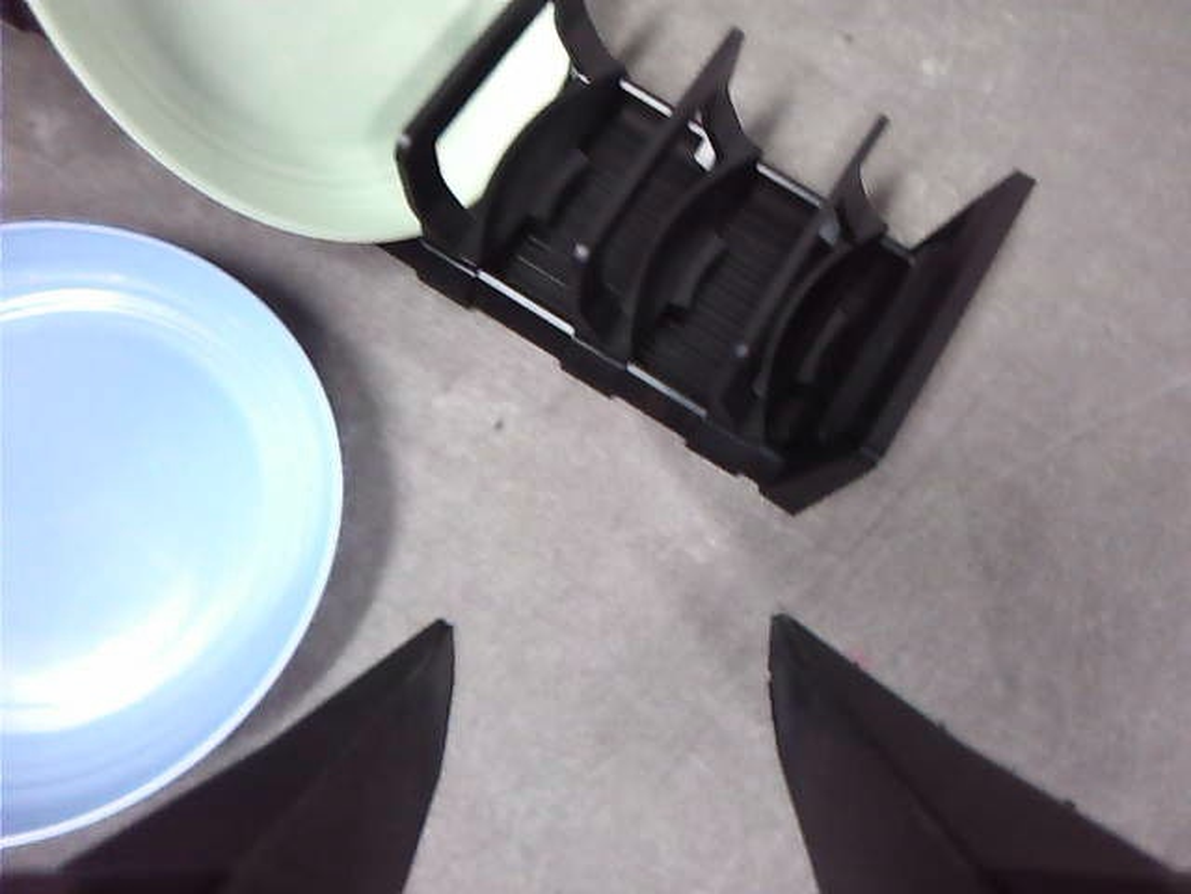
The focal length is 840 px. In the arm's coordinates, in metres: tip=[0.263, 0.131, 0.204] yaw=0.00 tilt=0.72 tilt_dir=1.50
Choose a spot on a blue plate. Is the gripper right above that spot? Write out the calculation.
Blue plate: pixel (140, 524)
Where the gripper would land: (577, 706)
Error right in the picture ≈ -0.150 m
Error up in the picture ≈ 0.058 m
Picture right, in the arm's axes = (cos(yaw), sin(yaw)) = (cos(0.00), sin(0.00)) = (1.000, 0.000)
Picture up, in the arm's axes = (-sin(yaw), cos(yaw)) = (0.000, 1.000)
Move = error right × picture right + error up × picture up = -0.150 × (1.000, 0.000) + 0.058 × (0.000, 1.000) = (-0.150, 0.058) m
Target = tip + move = (0.263, 0.131) + (-0.150, 0.058) = (0.113, 0.189) m
Distance to move = √((-0.150)² + 0.058²) = 0.161 m
Lined up (within 0.02 m)? 0.161 ≥ 0.02, so no
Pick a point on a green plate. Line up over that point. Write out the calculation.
Green plate: pixel (263, 103)
Where the gripper would land: (577, 706)
Error right in the picture ≈ -0.110 m
Error up in the picture ≈ 0.187 m
Picture right, in the arm's axes = (cos(yaw), sin(yaw)) = (cos(0.00), sin(0.00)) = (1.000, 0.000)
Picture up, in the arm's axes = (-sin(yaw), cos(yaw)) = (0.000, 1.000)
Move = error right × picture right + error up × picture up = -0.110 × (1.000, 0.000) + 0.187 × (0.000, 1.000) = (-0.110, 0.187) m
Target = tip + move = (0.263, 0.131) + (-0.110, 0.187) = (0.153, 0.318) m
Distance to move = √((-0.110)² + 0.187²) = 0.217 m
Lined up before moving (within 0.02 m)? 0.217 ≥ 0.02, so no
